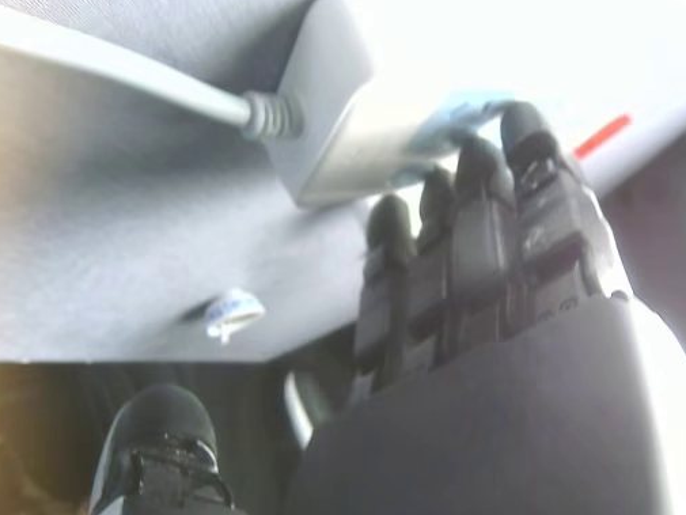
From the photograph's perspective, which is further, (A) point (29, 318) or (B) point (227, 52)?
(A) point (29, 318)

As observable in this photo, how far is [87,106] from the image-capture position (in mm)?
136

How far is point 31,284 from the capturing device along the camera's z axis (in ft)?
0.69

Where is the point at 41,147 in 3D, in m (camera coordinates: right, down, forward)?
(-0.087, -0.032, 0.143)

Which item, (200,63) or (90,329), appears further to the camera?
(90,329)

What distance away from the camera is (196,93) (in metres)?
0.12

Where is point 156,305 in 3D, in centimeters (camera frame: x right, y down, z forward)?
(-11.8, 3.1, 30.0)

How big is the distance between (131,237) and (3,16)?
11.9 cm

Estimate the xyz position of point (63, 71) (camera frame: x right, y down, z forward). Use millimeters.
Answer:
(-69, -46, 123)

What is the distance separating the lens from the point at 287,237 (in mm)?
287

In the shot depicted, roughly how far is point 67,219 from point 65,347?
153mm

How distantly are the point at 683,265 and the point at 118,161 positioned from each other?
2.280ft

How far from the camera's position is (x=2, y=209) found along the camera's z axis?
16.0 centimetres

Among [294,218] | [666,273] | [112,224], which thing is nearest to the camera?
[112,224]

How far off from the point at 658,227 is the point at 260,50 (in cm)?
66.7

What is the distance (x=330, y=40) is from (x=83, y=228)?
0.13m

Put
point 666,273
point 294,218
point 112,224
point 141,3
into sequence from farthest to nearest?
point 666,273, point 294,218, point 112,224, point 141,3

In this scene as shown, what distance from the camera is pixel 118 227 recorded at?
19.9 cm

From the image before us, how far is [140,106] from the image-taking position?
5.68 inches

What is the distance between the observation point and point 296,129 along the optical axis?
13.0cm

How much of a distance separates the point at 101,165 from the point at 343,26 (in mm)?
94

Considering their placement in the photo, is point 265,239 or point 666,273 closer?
point 265,239

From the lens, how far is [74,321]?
26.6cm
